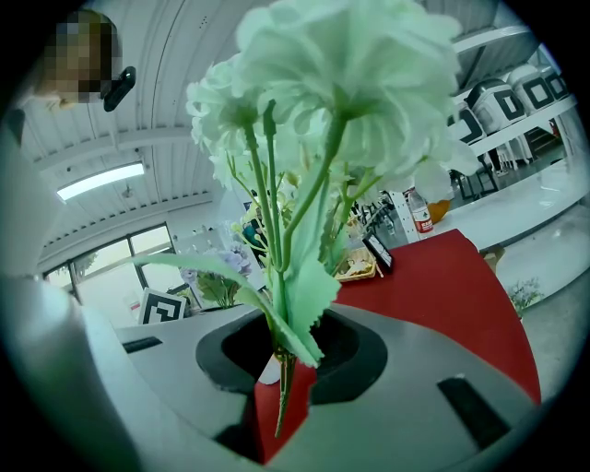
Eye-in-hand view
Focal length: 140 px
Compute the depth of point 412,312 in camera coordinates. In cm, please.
~22 centimetres
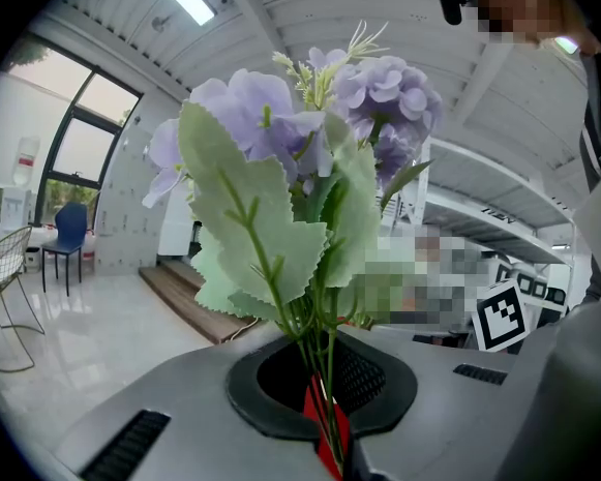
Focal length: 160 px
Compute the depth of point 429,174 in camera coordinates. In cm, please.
~106 centimetres
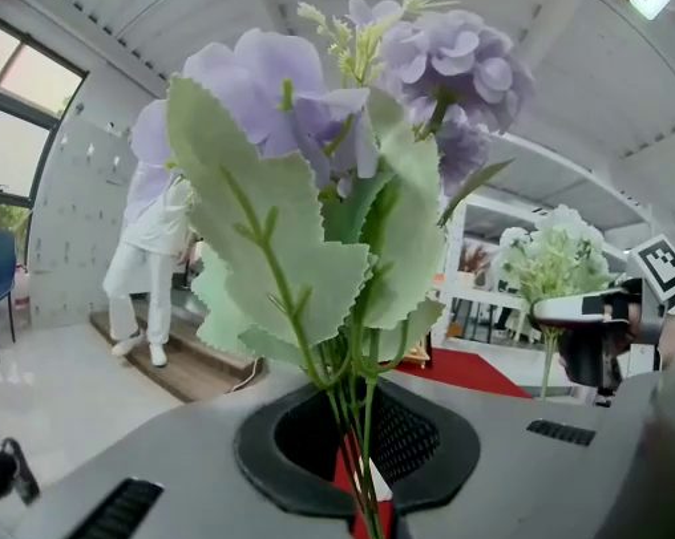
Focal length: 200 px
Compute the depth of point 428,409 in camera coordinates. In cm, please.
~6 centimetres
